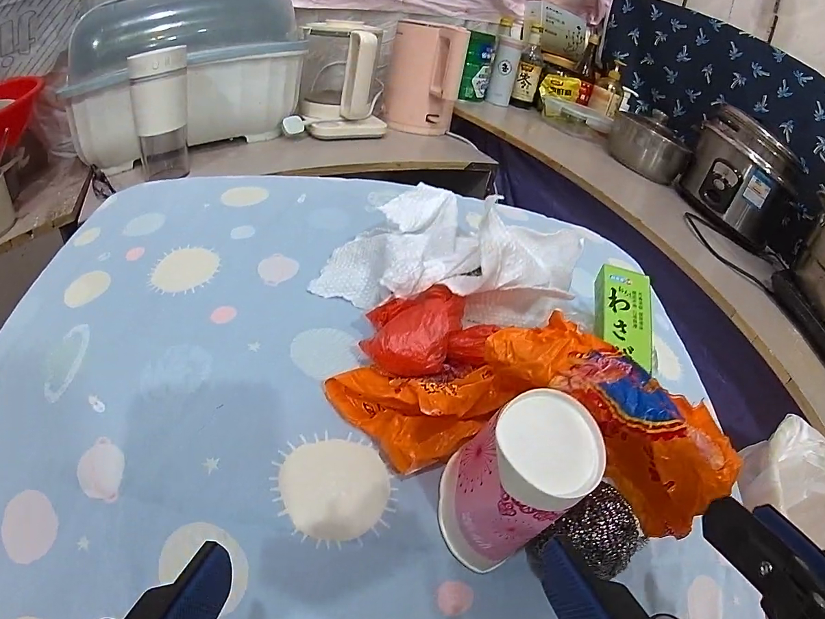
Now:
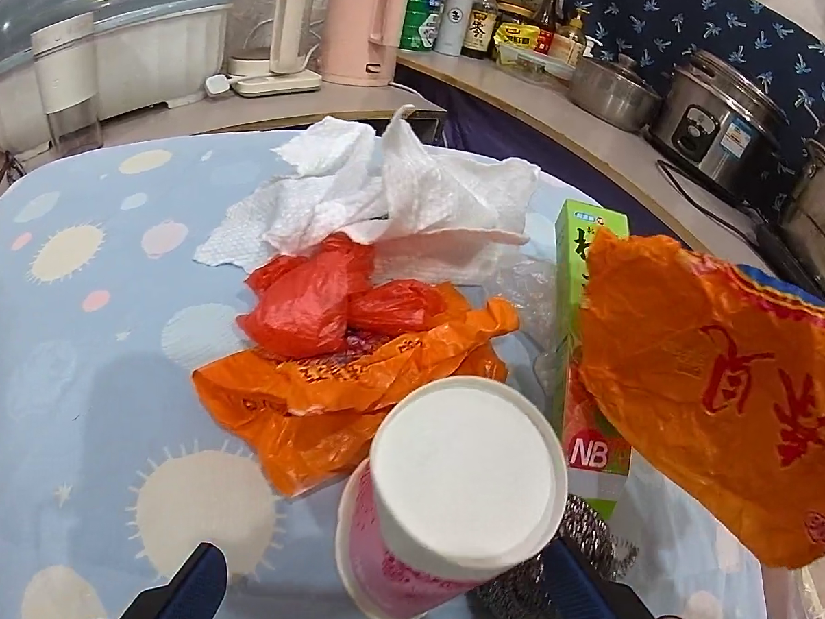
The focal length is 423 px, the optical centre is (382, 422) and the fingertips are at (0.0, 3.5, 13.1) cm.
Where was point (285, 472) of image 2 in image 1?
[407, 454]
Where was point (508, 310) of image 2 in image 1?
[560, 351]
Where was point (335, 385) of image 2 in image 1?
[444, 397]
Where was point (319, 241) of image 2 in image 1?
[425, 289]
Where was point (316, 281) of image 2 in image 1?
[426, 320]
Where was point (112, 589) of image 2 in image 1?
[254, 542]
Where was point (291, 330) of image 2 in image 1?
[407, 354]
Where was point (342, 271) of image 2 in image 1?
[444, 314]
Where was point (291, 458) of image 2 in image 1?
[410, 446]
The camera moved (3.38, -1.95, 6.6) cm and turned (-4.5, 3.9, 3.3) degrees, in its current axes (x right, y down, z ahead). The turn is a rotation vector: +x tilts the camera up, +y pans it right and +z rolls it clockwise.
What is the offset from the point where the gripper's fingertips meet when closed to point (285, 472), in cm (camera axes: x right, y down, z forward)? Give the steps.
Match in image 1: (407, 454)
Lens distortion: small
Corrected for the turn = (407, 454) rotated by (4.5, -3.9, -3.3) degrees = (379, 420)
Parallax in x = 379 − 285 = 94 px
Pixels from centre = 379 − 382 = -3 px
Depth = (focal length × move right − pixels from centre × move ahead) / parallax = (423 × 3.38 − (-3) × 6.6) / 94 = (1429.74 − (-19.8)) / 94 = 1449.54 / 94 = 15.4 cm
Right of the camera = (x − centre x) × depth / focal length = (285 − 382) × 15.4 / 423 = -3.5 cm
Down from the camera = (y − centre y) × depth / focal length = (472 − 422) × 15.4 / 423 = 1.8 cm
From the fingertips = (right, down, depth) − fingertips = (-3.5, 1.8, 15.4) − (0.0, 3.5, 13.1) = (-3.5, -1.7, 2.3) cm
Between the fingers? no
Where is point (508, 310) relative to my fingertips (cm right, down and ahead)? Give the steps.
Match in image 1: (560, 351)
Lens distortion: too large to triangulate
Depth by eye ≈ 19.1 cm
Right of the camera ≈ 6.0 cm
Down from the camera ≈ -5.3 cm
From the fingertips = (right, down, depth) − fingertips = (6.0, -5.3, 19.1) − (0.0, 3.5, 13.1) = (6.0, -8.8, 6.0) cm
Between the fingers? no
